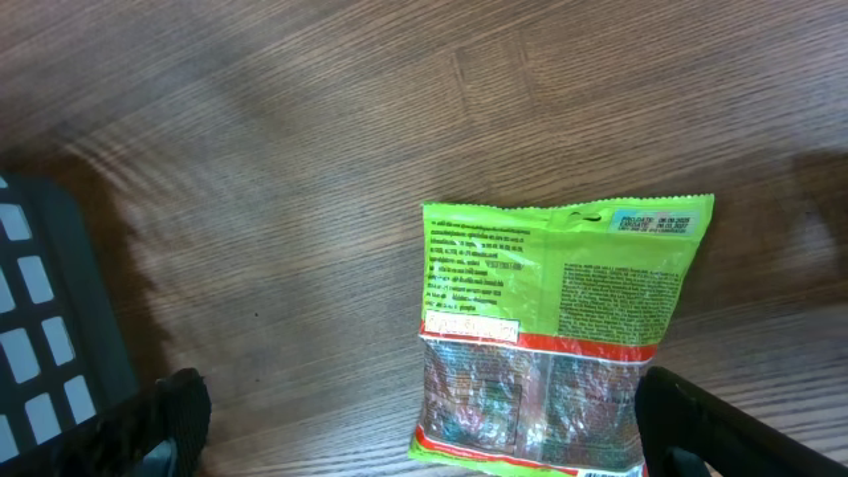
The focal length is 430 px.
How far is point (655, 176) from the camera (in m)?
0.234
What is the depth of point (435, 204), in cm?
23.2
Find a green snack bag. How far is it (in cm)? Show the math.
Position in the image: (557, 330)
Opposite edges: (420, 326), (662, 338)
Apparent size = sqrt((662 - 420)^2 + (338 - 326)^2) = 242 px
True size: about 12.5 cm
Depth = focal length * true size / apparent size = 430 * 12.5 / 242 = 22.2 cm
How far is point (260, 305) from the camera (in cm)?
27.7
